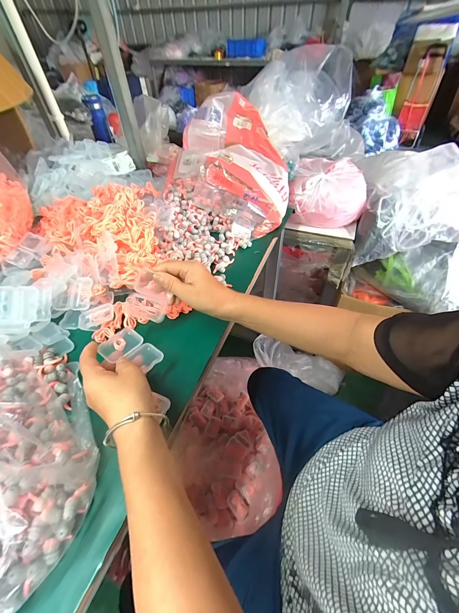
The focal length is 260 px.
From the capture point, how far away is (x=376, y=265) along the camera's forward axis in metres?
0.85

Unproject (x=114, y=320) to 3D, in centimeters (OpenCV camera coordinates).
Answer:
(-19.1, 2.4, 43.6)

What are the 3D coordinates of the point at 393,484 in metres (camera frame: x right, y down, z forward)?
(0.151, 0.163, 0.242)

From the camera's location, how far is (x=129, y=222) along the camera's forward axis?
530 mm

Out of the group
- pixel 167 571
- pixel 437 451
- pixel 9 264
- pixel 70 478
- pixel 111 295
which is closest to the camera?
pixel 167 571

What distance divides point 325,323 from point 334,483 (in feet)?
0.66

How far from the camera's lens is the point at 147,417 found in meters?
0.25

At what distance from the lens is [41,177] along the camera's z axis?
0.68 meters

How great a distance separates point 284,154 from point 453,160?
44.3cm

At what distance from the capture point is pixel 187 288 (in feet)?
1.17

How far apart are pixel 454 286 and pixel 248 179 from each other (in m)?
0.73

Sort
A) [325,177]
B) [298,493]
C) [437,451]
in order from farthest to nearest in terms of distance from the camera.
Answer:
[325,177]
[298,493]
[437,451]

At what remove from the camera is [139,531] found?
20.1 centimetres

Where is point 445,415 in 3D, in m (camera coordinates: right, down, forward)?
(0.188, 0.095, 0.229)

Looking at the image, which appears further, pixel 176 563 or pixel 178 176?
pixel 178 176

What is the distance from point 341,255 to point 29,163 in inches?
36.17

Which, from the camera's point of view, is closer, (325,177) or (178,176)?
(178,176)

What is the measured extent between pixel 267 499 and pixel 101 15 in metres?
1.05

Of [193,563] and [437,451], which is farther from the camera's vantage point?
[437,451]

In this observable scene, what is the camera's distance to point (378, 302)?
876mm

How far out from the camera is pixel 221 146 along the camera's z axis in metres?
0.63

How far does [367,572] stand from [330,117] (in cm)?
105.6

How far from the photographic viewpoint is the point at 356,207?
697 mm
